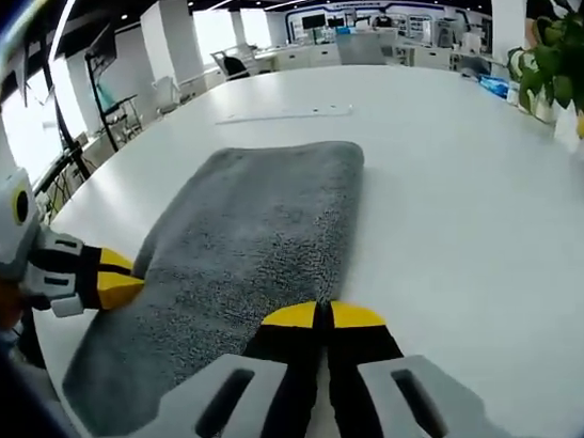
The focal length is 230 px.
Prompt: What's the camera depth reading for point x=294, y=76, in inches? Round it.
Response: 27 in

Prompt: how far between point x=346, y=12 and point x=443, y=329
(in inches) Round it.
Response: 250 in

Prompt: What is the depth value of point x=346, y=12, in inches? Round it.
Response: 145 in

Prompt: State how much farther from the camera point x=236, y=18 is than point x=212, y=268. (in inches) Round it.
Response: 158 in

Prompt: Report the depth value at point x=310, y=186. (in inches) Round it.
Response: 7 in

Prompt: So how far is point x=236, y=18 from point x=310, y=186, in inches? Round it.
Response: 268 in

Prompt: Depth of point x=443, y=329 from the viewer, in inches? Round it.
Response: 4 in

Prompt: I want to know how far point x=245, y=56 is from the camera. (in inches) Round it.
Response: 86 in

